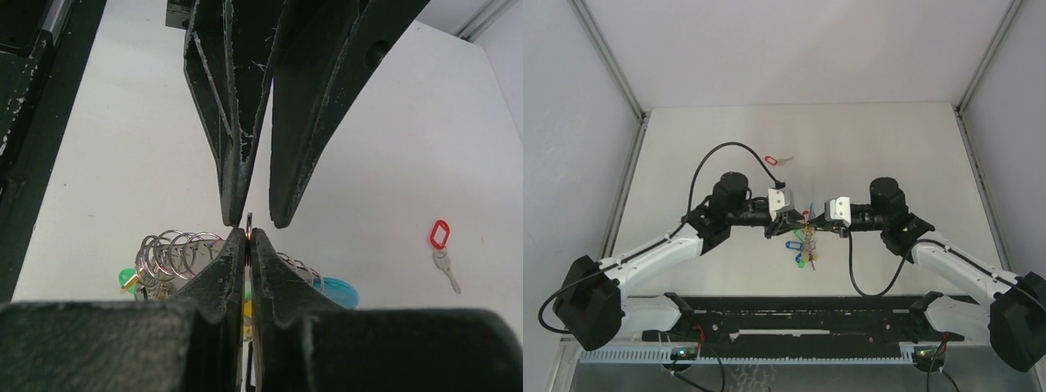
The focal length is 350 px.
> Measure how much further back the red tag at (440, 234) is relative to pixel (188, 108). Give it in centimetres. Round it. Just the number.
6
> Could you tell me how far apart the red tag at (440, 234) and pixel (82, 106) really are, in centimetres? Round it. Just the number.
44
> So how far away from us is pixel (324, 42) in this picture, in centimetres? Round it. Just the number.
12
